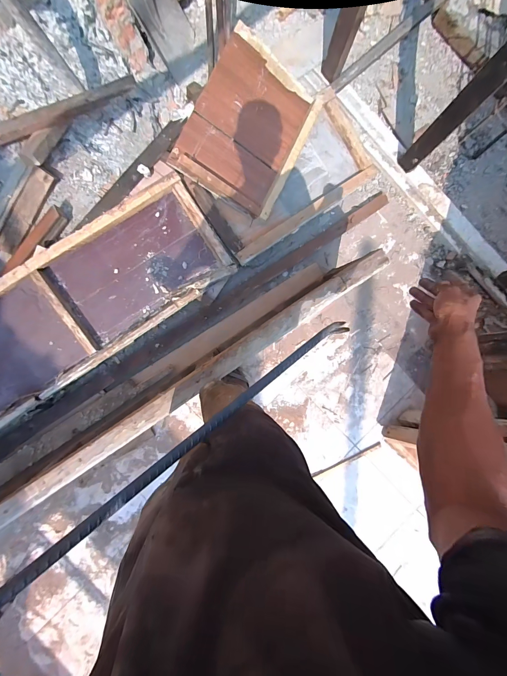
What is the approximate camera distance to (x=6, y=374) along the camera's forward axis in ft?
3.659

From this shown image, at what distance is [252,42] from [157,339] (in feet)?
3.704

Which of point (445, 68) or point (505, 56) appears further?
point (445, 68)

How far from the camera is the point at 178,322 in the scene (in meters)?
1.242

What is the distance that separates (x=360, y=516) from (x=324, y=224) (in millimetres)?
1284

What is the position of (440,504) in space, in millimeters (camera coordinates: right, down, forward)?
(206, 183, 328)

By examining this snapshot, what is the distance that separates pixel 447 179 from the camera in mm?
1273

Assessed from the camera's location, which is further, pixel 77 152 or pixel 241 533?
pixel 77 152

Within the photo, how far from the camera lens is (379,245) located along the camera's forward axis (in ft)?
4.203

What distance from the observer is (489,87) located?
80.3 centimetres

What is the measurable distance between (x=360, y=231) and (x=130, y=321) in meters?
1.008

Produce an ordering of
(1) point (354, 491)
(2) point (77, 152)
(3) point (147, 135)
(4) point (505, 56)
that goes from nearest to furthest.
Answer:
(4) point (505, 56), (2) point (77, 152), (3) point (147, 135), (1) point (354, 491)

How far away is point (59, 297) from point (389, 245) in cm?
131.4

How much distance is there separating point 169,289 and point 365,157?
0.960 m

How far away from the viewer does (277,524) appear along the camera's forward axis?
29.0cm

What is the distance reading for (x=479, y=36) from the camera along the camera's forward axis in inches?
45.71

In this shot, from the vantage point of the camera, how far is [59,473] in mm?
796

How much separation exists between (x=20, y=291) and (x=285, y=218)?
3.253ft

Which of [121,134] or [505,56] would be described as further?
[121,134]

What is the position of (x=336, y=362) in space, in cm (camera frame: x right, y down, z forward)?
(36.3, 10.7, 130.8)

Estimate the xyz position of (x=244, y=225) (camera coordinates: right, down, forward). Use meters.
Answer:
(-0.034, -0.433, 1.147)

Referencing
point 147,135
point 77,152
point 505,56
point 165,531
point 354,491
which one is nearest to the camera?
point 165,531

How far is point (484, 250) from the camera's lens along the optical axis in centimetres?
122.8
